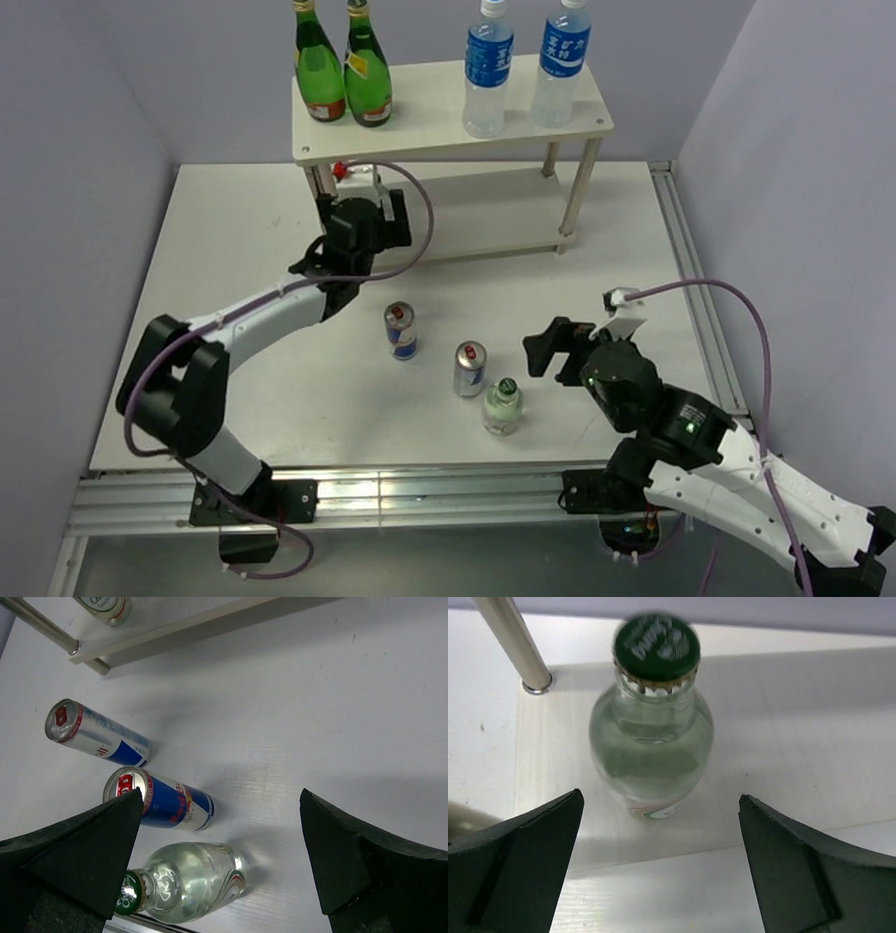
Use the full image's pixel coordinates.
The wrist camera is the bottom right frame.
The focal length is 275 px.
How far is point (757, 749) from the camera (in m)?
0.263
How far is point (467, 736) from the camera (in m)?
0.307
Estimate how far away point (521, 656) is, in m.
0.223
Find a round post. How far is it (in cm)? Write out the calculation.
Location: (514, 646)
Opposite edges: (502, 647), (529, 632)
Span in the image = √((529 - 502)² + (647 - 632)²) = 31 px
Real span ≈ 2.4 cm
Depth = focal length · real span / span in the image = 275 · 2.4 / 31 = 21.3 cm
